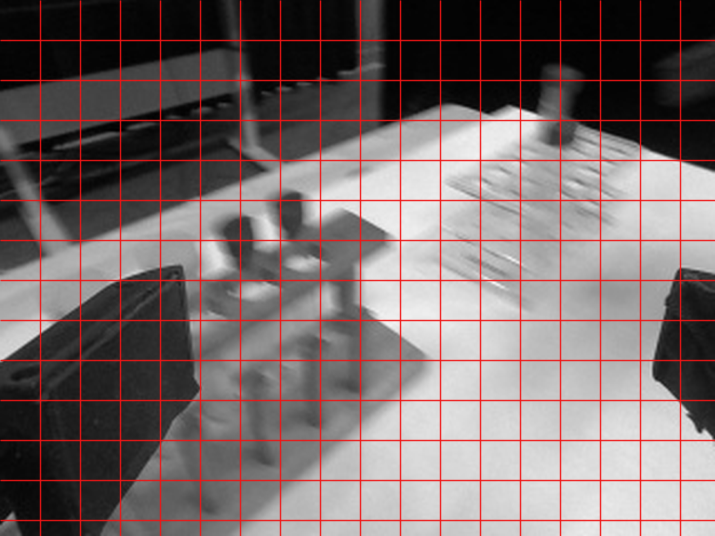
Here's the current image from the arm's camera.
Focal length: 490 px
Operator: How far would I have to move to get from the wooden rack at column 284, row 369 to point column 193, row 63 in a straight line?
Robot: ~64.2in
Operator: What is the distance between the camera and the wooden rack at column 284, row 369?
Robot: The wooden rack at column 284, row 369 sits about 10.9in away.
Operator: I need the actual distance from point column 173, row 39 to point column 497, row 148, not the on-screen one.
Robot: ~70.4in
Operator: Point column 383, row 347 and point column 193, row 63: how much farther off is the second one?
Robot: by 53.1in
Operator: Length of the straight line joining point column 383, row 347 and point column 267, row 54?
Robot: Close to 88.4in.
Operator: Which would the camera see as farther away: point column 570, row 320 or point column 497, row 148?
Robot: It would be point column 497, row 148.
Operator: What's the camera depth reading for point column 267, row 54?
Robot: The depth is 88.2in.
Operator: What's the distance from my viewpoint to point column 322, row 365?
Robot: About 8.7in.
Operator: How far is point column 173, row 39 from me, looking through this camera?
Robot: Roughly 75.0in from the viewpoint.
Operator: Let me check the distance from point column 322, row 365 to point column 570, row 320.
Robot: Roughly 7.6in.
